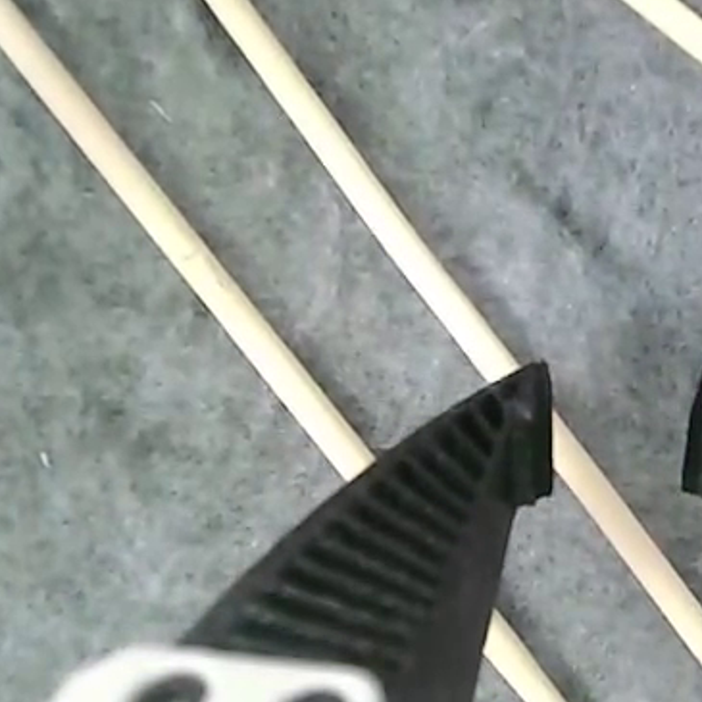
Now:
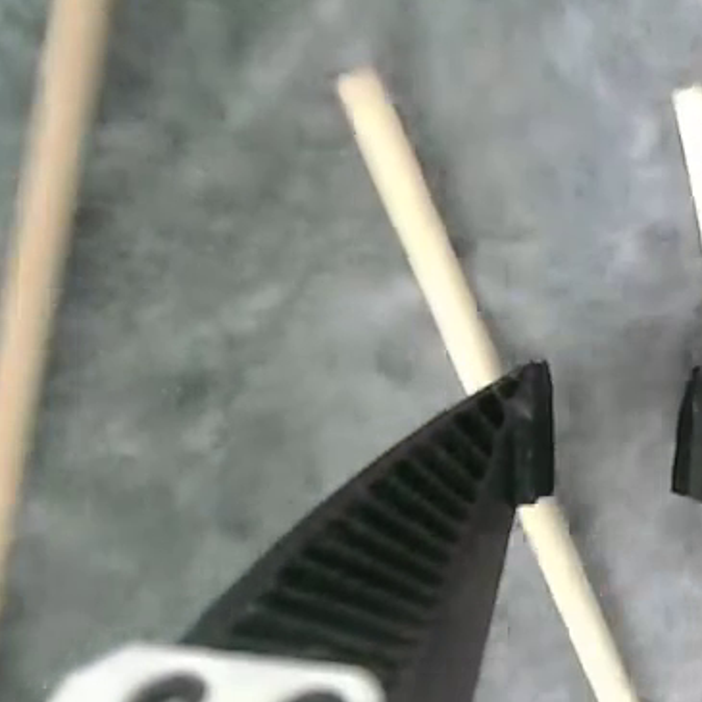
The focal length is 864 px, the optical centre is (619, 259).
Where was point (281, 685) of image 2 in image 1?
on the gripper
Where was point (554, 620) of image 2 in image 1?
[167, 271]
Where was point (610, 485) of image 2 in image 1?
[169, 116]
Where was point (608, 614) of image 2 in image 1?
[215, 247]
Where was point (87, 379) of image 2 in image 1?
out of view
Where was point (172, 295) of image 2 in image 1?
out of view
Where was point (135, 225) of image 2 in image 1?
out of view
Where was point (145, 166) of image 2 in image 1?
out of view
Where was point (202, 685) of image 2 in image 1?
on the gripper
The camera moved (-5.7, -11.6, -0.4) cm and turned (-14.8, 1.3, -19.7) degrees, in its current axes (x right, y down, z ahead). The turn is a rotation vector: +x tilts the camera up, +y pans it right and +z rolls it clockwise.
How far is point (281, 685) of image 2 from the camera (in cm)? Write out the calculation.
Match in image 1: it moves with the camera, so can't triangulate
Depth ≈ 7.1 cm
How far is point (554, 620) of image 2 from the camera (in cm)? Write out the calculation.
Match in image 1: (167, 271)
Lens distortion: small
With the camera's turn undone = (167, 271) rotated by (14.8, -1.3, 19.7) degrees = (180, -124)
Shift in y = -124 - 620 = -744 px
Pixels from centre = -124 - 259 = -383 px
Depth = (focal length · move down - pixels from centre · move ahead) / shift = (864 · (-11.6) - (-383) · (-0.4)) / (-744) = (-10022.4 - 153.2) / (-744) = -10175.6 / (-744) = 13.7 cm
